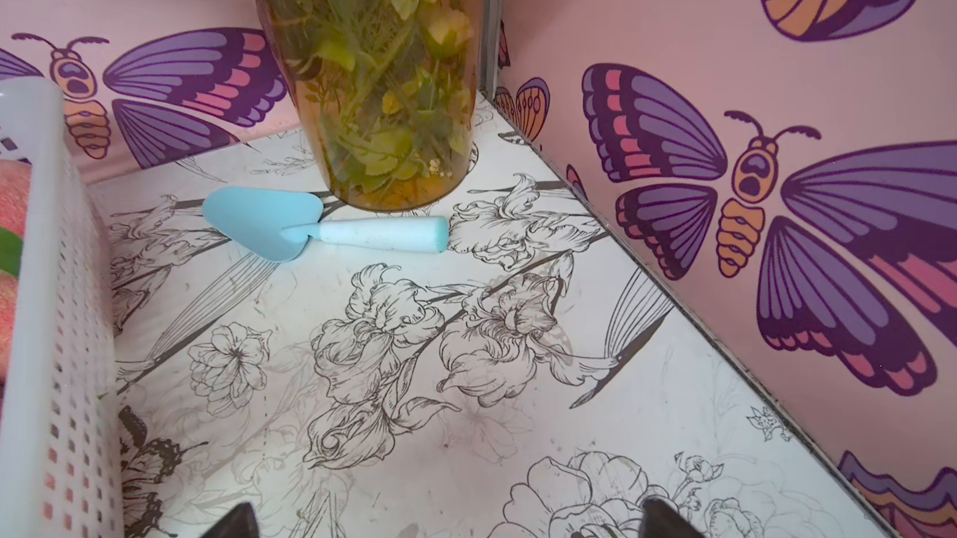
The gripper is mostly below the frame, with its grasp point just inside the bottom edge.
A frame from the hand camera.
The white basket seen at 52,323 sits 18.5cm from the gripper's fingertips.
